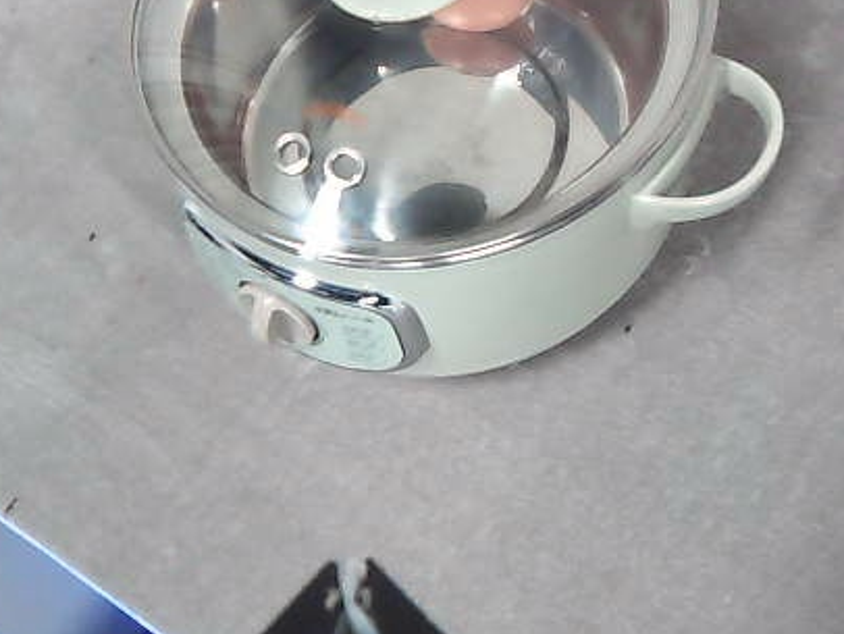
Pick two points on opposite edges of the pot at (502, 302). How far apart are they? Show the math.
Real size ≈ 24.5 cm
Edge pixels: (159, 143), (782, 143)
Apparent size = 782 − 159 = 623 px
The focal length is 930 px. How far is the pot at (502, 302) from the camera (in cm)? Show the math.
Distance from the camera = focal length × real size / apparent size = 930 × 24.5 / 623 = 36.6 cm
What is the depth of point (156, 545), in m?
0.471
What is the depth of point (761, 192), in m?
0.480
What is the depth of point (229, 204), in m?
0.375
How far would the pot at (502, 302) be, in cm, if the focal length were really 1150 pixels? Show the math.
Distance from the camera = focal length × real size / apparent size = 1150 × 24.5 / 623 = 45.2 cm
